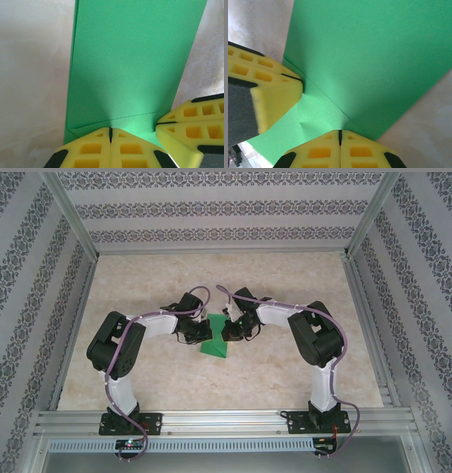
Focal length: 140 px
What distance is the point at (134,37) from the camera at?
It's 0.081 m away.
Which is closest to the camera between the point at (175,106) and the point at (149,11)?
the point at (149,11)
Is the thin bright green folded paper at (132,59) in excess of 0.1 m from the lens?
No
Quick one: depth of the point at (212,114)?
0.098 m or so.
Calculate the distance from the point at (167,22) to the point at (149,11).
Somewhere around 0.018 m.
